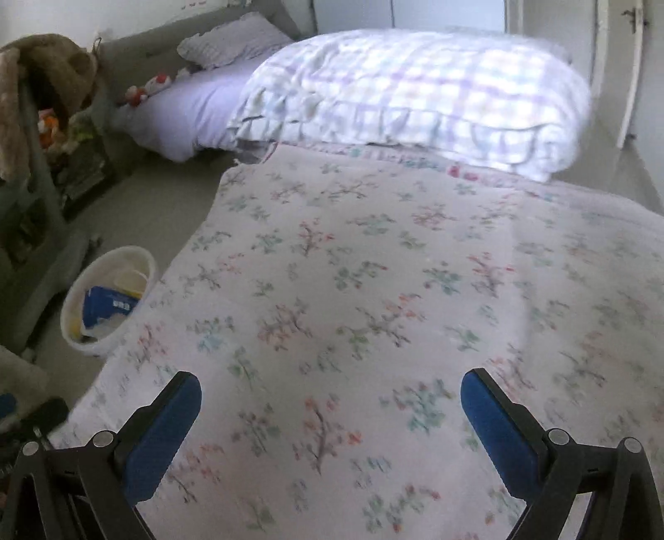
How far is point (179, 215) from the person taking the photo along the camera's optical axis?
111.7 cm

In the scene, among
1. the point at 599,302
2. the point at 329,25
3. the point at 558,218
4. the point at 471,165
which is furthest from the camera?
the point at 329,25

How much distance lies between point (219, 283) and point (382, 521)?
0.28 meters

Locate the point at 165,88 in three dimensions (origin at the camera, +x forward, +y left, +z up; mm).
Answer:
(1056, 772, 873)

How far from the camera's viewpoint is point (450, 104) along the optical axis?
0.36m

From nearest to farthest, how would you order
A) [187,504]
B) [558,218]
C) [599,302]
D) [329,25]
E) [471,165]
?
[187,504], [599,302], [558,218], [471,165], [329,25]

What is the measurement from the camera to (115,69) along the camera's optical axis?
3.391ft

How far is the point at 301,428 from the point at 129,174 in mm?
1890

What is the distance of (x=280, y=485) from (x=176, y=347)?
0.17m

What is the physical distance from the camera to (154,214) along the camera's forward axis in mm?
1156

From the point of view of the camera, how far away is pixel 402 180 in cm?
41.3

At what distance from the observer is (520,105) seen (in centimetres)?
30.0

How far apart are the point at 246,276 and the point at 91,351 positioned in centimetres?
23.6

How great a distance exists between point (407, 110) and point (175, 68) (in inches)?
63.42

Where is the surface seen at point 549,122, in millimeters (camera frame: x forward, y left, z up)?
(277, -264, 194)

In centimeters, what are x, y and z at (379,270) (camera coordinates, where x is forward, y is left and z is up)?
(31.2, -4.5, 1.0)

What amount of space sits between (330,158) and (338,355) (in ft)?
1.10

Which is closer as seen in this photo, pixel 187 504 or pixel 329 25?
pixel 187 504

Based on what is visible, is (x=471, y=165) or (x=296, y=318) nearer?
(x=296, y=318)

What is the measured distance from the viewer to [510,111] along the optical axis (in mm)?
313

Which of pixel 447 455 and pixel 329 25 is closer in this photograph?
pixel 447 455

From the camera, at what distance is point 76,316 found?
0.35 metres

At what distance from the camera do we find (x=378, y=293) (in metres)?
0.29
